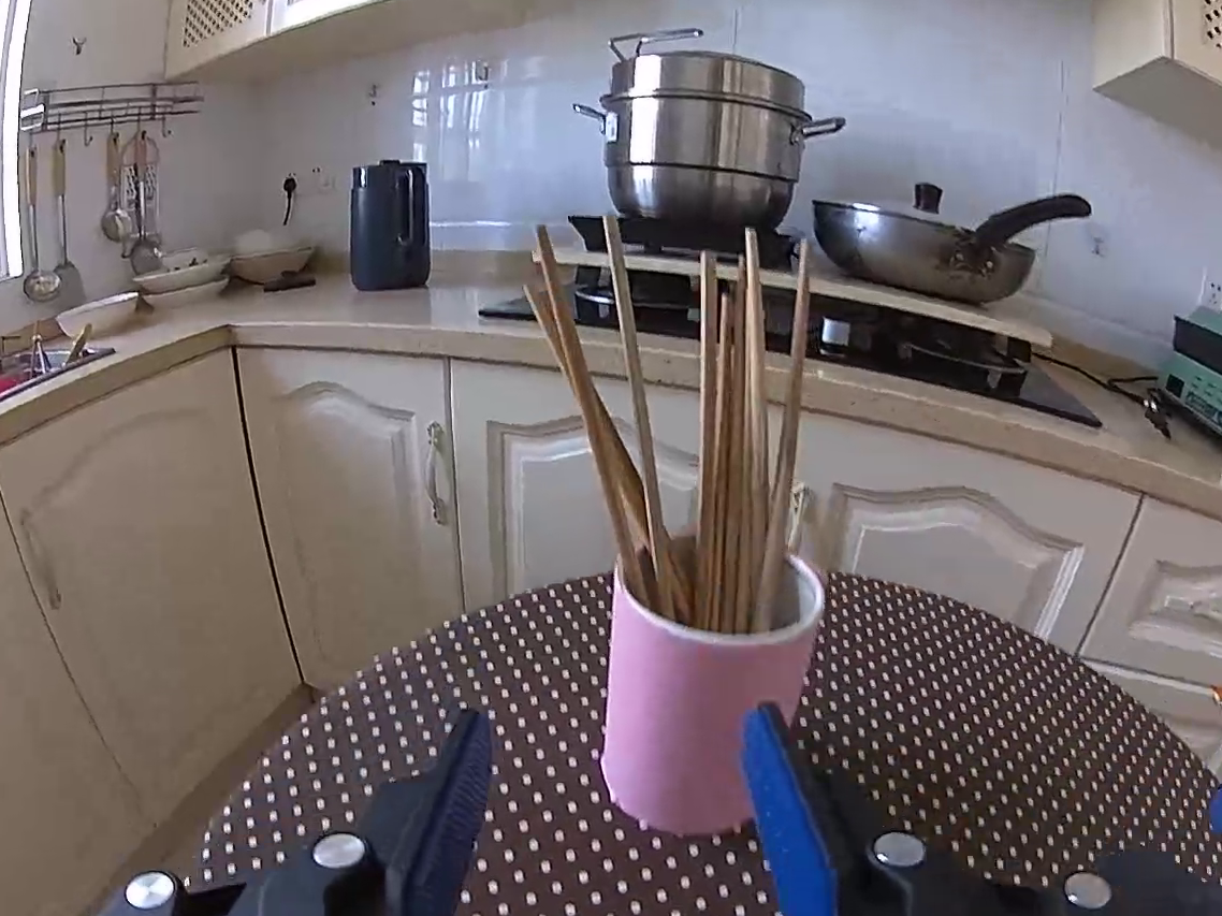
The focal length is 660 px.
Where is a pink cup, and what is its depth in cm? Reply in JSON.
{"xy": [682, 688], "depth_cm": 23.0}
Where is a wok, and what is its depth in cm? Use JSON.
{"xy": [890, 247], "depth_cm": 67.8}
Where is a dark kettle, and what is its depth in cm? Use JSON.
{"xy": [390, 193], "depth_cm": 93.4}
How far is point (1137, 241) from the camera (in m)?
0.80
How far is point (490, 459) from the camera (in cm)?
80.0
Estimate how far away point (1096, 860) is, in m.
0.24
